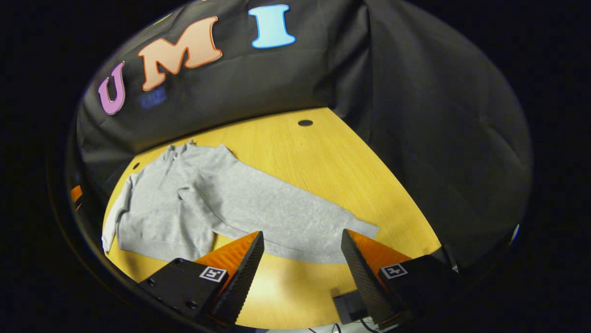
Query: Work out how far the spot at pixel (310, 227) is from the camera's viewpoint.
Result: 27.1 cm
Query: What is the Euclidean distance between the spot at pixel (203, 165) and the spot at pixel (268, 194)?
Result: 22.1 cm
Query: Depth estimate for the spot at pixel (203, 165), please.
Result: 38.9 cm
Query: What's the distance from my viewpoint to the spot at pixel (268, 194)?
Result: 33.6 cm
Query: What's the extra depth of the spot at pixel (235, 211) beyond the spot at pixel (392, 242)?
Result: 8.6 cm
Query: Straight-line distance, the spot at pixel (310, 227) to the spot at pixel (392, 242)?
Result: 16.5 cm
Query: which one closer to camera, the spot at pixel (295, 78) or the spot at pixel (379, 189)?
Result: The spot at pixel (379, 189)
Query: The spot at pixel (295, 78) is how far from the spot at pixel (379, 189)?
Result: 55.3 cm
